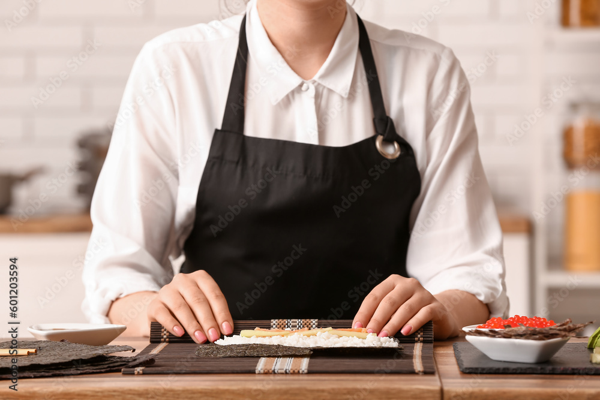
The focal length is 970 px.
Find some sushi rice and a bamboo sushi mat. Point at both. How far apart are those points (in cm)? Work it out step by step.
Sushi rice: at (314, 340), depth: about 91.3 cm
Bamboo sushi mat: at (314, 363), depth: about 85.4 cm
Offset in the image plane: about 1.1 cm
Depth offset = 91.3 - 85.4 = 5.9 cm
Total distance = sqrt(offset in the image plane^2 + depth offset^2) = sqrt(1.1^2 + 5.9^2) = 6.0 cm
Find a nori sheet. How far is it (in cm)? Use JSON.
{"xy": [284, 350], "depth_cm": 88.3}
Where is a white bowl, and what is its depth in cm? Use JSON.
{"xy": [515, 348], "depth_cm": 85.3}
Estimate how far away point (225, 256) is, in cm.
128.2
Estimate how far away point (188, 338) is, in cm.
100.0
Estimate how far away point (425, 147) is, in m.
1.328
